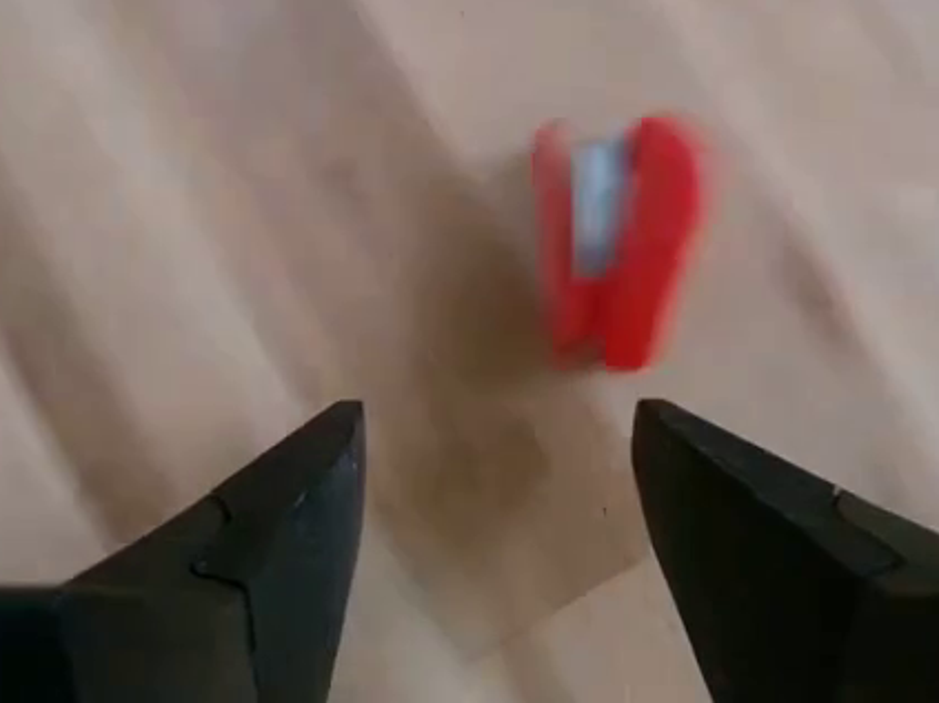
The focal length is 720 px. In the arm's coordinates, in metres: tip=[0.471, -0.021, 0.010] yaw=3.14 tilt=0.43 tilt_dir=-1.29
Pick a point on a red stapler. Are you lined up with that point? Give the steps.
Red stapler: pixel (618, 185)
Where the gripper would land: (514, 422)
Error right in the picture: about 0.016 m
Error up in the picture: about 0.036 m
Picture right, in the arm's axes = (cos(yaw), sin(yaw)) = (cos(3.14), sin(3.14)) = (-1.000, 0.002)
Picture up, in the arm's axes = (-sin(yaw), cos(yaw)) = (-0.002, -1.000)
Move = error right * picture right + error up * picture up = 0.016 * (-1.000, 0.002) + 0.036 * (-0.002, -1.000) = (-0.016, -0.036) m
New position = tip + move = (0.471, -0.021) + (-0.016, -0.036) = (0.455, -0.057) m
Distance to move = sqrt((-0.016)^2 + (-0.036)^2) = 0.039 m
Lined up (within 0.02 m)? 0.039 >= 0.02, so no
